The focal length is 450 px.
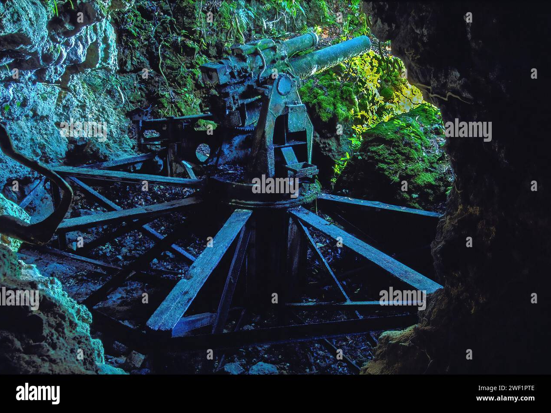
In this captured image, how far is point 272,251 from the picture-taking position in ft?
12.8

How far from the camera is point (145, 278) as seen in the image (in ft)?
14.8

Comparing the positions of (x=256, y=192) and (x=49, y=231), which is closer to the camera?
(x=49, y=231)

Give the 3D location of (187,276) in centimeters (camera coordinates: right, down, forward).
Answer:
(-53, 42, 272)

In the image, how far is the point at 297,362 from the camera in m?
3.69

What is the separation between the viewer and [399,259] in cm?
416

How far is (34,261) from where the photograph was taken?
4530 mm

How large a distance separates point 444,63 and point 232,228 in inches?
82.9

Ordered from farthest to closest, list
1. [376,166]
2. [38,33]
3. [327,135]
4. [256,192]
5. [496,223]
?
[327,135] > [376,166] > [256,192] > [38,33] > [496,223]

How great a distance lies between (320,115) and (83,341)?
5.92m

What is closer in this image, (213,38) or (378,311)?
(378,311)

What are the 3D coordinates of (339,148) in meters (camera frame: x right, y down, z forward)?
(1.00, -0.90, 7.03)

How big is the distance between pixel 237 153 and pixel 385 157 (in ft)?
5.55

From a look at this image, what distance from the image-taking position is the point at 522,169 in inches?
54.7

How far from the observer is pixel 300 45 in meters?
4.91

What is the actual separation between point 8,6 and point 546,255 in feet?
9.96

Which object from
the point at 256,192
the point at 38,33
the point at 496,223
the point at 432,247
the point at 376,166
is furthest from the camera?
the point at 376,166

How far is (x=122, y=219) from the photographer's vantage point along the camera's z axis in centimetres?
359

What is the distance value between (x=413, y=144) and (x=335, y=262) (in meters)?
1.57

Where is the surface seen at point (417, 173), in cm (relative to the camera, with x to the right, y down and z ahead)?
(148, -35, 471)

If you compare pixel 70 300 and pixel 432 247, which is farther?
pixel 432 247

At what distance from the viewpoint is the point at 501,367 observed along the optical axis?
1461 millimetres

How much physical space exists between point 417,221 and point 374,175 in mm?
972
